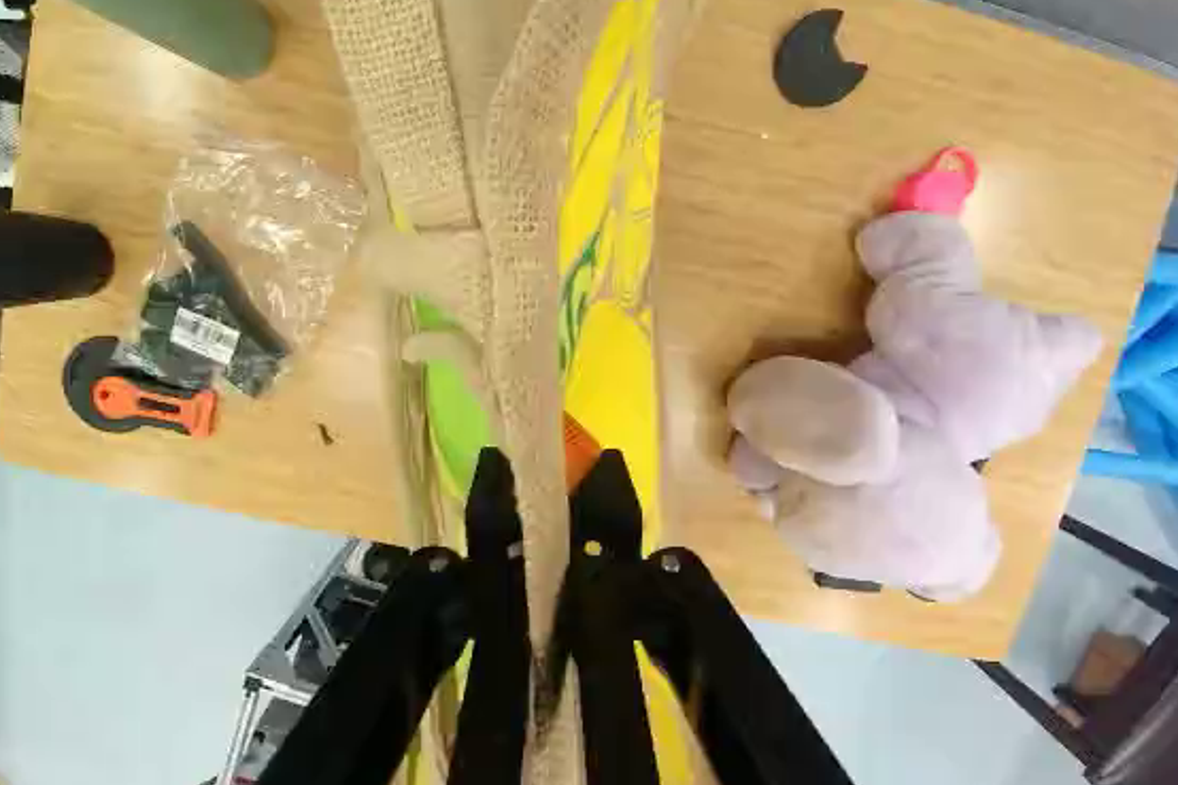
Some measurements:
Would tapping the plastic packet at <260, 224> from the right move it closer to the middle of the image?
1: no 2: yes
1

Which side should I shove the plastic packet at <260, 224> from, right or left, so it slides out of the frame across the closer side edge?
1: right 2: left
1

